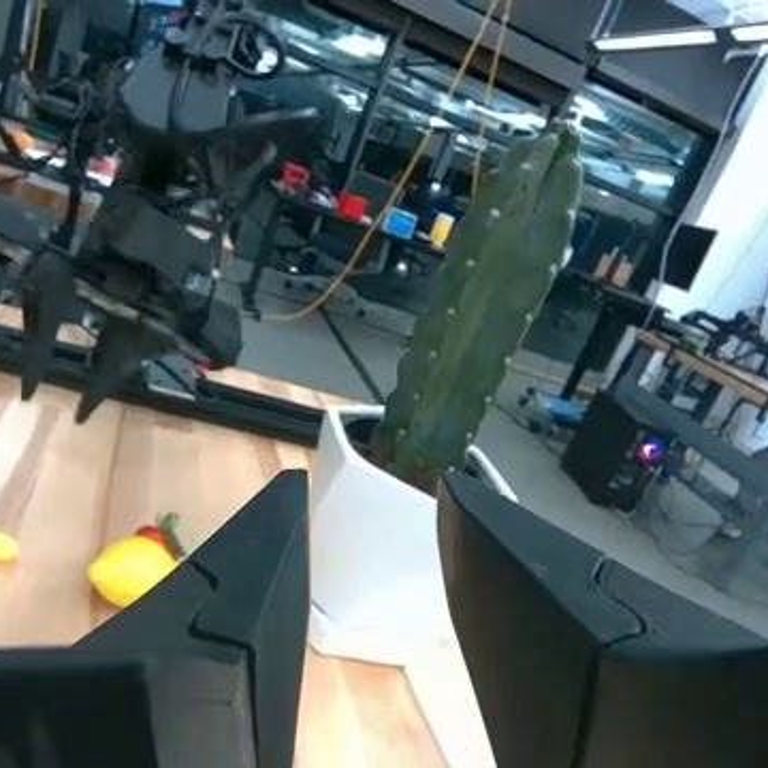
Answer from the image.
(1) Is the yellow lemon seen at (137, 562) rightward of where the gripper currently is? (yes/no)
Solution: no
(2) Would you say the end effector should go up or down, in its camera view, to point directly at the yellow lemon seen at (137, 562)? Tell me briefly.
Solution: Head down to aim at the yellow lemon seen at (137, 562).
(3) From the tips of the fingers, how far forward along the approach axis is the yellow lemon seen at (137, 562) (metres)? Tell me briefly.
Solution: That'd be 0.269 m.
